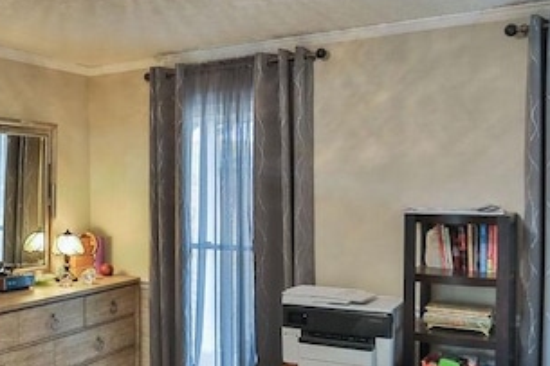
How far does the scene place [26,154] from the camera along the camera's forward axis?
12.9ft

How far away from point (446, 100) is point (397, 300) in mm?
1065

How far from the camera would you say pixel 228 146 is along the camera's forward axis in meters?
3.90

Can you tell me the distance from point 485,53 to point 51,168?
265 cm

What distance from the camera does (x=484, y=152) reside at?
3.40 metres

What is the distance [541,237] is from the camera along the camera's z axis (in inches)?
126

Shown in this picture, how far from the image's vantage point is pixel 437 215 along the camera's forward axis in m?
3.18

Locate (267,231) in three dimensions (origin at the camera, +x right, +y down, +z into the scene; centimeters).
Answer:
(-5, 29, 379)

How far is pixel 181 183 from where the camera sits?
4.01 meters

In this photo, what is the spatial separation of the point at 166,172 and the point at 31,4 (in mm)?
1458

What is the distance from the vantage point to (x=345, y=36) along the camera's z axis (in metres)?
3.72

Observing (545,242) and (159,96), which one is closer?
(545,242)

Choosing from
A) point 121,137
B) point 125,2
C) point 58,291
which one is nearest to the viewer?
point 125,2

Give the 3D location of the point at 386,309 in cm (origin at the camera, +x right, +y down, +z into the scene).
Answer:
(54, 63, 324)

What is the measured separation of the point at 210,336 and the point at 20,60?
6.94 feet

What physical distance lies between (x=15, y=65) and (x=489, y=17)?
8.87ft

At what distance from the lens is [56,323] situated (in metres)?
3.57

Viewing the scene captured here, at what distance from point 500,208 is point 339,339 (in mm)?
1004

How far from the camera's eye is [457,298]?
135 inches

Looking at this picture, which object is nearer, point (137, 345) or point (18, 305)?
point (18, 305)

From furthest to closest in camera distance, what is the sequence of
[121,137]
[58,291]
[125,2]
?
[121,137] → [58,291] → [125,2]

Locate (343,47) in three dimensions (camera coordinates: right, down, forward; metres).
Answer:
(0.36, -0.75, 3.74)
